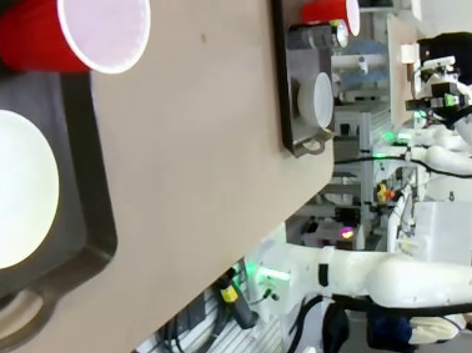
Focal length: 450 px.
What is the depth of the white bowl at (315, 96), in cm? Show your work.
True size ~ 11.8 cm
Edges: (315, 77), (315, 126)
Size in the image = 126 - 77 = 49 px
Depth = focal length * true size / size in the image = 450 * 11.8 / 49 = 108.4 cm
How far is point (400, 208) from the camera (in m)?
2.95
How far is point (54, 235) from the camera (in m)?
0.44
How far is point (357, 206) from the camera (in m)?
2.97
